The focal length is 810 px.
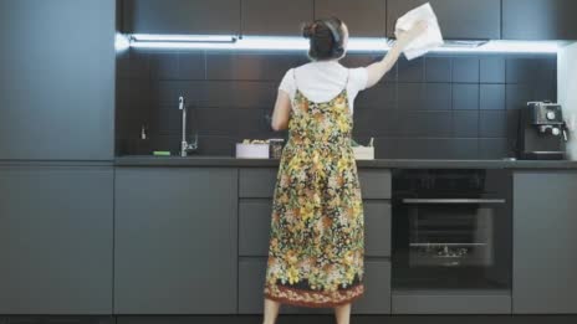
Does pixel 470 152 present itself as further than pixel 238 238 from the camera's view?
Yes

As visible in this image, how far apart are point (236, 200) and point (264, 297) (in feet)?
1.53

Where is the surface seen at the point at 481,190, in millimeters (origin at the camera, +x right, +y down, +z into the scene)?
(931, 138, 3875)

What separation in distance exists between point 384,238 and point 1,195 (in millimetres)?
1781

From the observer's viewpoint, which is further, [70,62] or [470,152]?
[470,152]

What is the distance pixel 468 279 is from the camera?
388 centimetres

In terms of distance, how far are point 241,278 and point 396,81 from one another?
1.48 meters

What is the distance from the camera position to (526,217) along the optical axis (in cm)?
383

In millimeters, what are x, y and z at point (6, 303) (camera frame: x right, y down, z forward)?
(-1284, 646, 3669)

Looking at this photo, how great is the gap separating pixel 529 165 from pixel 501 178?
139mm

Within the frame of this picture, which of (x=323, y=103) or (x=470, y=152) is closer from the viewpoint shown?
(x=323, y=103)

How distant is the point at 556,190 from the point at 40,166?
95.6 inches

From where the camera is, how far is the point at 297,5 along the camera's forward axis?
4059mm

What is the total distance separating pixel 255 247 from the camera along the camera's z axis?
3756 millimetres

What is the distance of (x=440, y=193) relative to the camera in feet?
12.7

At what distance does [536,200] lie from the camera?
384cm

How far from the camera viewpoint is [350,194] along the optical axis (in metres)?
3.49

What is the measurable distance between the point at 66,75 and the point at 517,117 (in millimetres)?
2412

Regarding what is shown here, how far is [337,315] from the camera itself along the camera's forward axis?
3568 millimetres

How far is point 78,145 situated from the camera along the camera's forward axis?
3.71m

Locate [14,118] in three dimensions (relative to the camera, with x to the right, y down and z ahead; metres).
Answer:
(-1.26, -0.20, 3.70)
